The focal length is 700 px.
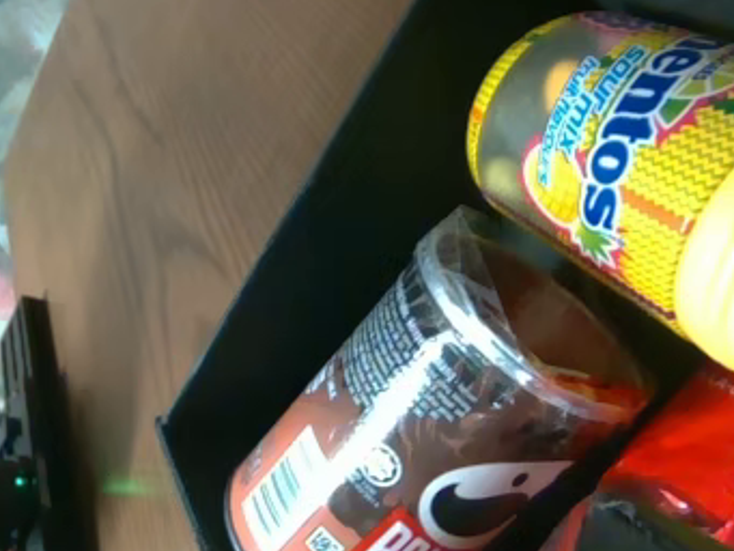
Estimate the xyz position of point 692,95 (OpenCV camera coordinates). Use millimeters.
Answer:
(60, -34, 146)

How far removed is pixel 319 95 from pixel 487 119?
0.176 meters

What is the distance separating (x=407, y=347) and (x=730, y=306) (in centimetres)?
6.2

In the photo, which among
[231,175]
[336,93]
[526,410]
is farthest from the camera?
[231,175]

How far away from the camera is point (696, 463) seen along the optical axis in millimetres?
145

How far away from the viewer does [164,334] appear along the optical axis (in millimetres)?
401

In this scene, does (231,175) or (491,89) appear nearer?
(491,89)

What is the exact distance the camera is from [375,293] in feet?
0.717

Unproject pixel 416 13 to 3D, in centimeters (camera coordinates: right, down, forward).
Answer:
(1.2, -6.7, 18.7)

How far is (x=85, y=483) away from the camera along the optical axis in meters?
0.435

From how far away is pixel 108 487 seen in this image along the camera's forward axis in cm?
40.9

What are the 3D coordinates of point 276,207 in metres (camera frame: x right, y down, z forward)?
(-0.046, -0.034, 0.348)

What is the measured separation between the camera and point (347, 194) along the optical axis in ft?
0.667

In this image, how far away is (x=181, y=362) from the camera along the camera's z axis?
0.381 metres

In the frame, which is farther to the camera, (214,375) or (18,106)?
(18,106)

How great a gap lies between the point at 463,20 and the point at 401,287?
7.3cm

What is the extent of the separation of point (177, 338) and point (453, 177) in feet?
0.763

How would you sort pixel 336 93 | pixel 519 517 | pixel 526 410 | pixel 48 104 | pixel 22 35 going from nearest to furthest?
pixel 526 410
pixel 519 517
pixel 336 93
pixel 48 104
pixel 22 35

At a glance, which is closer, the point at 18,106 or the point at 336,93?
the point at 336,93

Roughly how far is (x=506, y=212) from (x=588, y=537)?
101mm

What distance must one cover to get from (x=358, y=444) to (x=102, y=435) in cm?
32.2

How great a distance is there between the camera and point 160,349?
40.1 centimetres

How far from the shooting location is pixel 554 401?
0.506 feet
